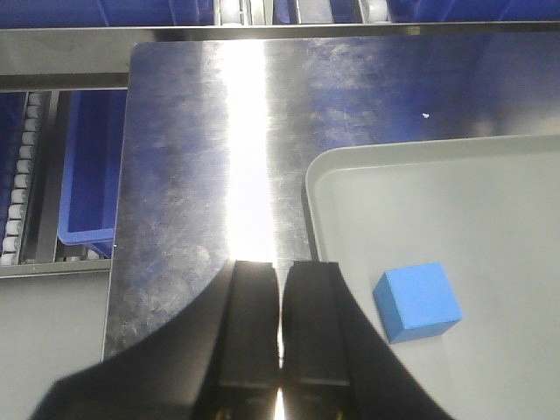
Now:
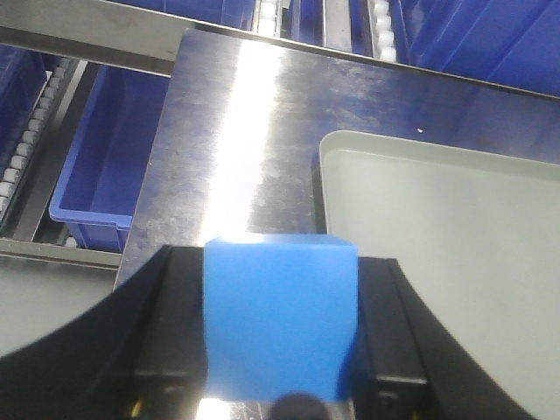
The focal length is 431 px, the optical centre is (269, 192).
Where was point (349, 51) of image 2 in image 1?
[330, 21]
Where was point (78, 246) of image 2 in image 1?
[100, 256]
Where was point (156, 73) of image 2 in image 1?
[119, 87]
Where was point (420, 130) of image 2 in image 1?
[425, 115]
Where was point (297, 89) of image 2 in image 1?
[274, 95]
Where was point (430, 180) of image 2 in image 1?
[444, 185]
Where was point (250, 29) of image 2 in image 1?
[211, 18]
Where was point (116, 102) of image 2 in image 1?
[103, 97]
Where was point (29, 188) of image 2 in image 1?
[39, 205]
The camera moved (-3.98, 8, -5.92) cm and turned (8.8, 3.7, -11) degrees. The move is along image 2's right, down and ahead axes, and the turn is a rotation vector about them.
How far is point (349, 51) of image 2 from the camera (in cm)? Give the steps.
In image 1: (330, 21)
Lens distortion: small
With the camera's turn undone = (330, 21) rotated by (-8.8, -3.7, 11) degrees = (323, 106)
Parallax in y = 106 - 51 = 55 px
Pixels from centre = 106 - 192 = -86 px
Depth = (focal length × move down - pixels from centre × move ahead) / parallax = (431 × 8 - (-86) × (-5.92)) / 55 = (3448 - 509.12) / 55 = 2938.88 / 55 = 53.4 cm
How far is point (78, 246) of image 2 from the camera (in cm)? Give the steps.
In image 1: (100, 256)
Lens distortion: small
With the camera's turn undone = (100, 256) rotated by (-8.8, -3.7, 11) degrees = (45, 289)
Parallax in y = 289 - 246 = 43 px
Pixels from centre = 289 - 192 = 97 px
Depth = (focal length × move down - pixels from centre × move ahead) / parallax = (431 × 8 - 97 × (-5.92)) / 43 = (3448 - (-574.24)) / 43 = 4022.24 / 43 = 93.5 cm
